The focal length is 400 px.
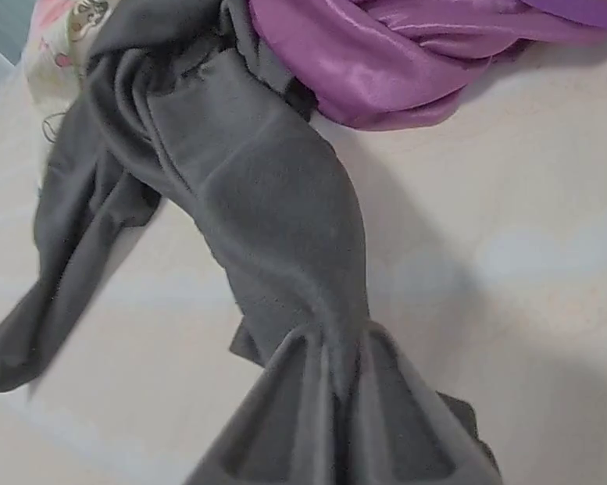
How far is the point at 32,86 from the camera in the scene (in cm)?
26.3

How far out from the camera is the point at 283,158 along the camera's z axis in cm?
13.4

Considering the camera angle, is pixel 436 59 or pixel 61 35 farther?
pixel 61 35

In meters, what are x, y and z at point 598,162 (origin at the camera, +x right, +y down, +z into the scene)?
(0.094, -0.020, 0.109)

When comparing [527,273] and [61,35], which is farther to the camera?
[61,35]

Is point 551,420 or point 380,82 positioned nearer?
point 551,420

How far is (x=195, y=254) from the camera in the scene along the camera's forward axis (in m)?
0.198

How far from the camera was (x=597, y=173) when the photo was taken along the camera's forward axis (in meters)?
0.108

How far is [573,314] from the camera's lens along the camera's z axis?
10.0 cm

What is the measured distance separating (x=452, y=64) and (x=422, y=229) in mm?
61

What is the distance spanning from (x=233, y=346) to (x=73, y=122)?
7.98 inches

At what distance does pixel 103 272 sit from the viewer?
0.771ft

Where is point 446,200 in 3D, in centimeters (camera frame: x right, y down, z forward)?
(5.0, -1.3, 13.7)

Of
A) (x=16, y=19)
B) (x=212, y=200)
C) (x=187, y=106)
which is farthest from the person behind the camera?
(x=16, y=19)

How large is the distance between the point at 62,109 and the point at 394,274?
28.0 centimetres

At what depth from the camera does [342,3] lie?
135 millimetres

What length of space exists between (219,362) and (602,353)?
0.422ft

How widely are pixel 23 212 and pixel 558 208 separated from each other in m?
0.440

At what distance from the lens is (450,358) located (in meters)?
0.116

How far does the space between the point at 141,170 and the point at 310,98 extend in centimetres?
9.4

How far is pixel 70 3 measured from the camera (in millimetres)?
238

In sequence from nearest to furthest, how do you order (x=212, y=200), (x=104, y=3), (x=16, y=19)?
(x=212, y=200) → (x=104, y=3) → (x=16, y=19)

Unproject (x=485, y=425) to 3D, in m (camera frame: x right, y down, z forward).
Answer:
(0.047, 0.051, 0.103)
